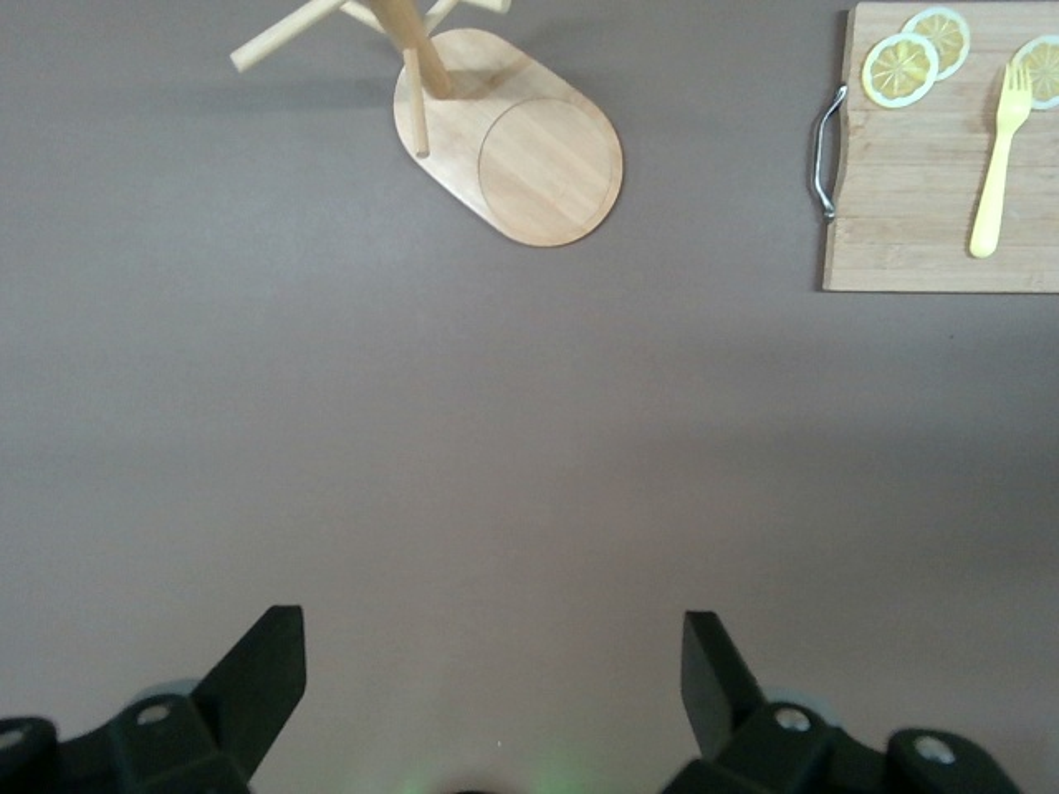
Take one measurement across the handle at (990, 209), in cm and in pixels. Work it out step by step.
Actual size ~ 10.1 cm
Opposite edges: (981, 256), (1005, 136)
Size in the image = sqrt((1005 - 981)**2 + (256 - 136)**2) = 122 px
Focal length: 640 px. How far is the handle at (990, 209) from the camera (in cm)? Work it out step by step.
Depth = focal length * actual size / size in the image = 640 * 10.1 / 122 = 53.0 cm
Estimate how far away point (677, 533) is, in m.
0.648
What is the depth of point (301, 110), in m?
0.575
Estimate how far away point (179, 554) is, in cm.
66.1
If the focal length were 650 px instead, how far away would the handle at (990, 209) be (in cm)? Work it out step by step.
Depth = focal length * actual size / size in the image = 650 * 10.1 / 122 = 53.8 cm
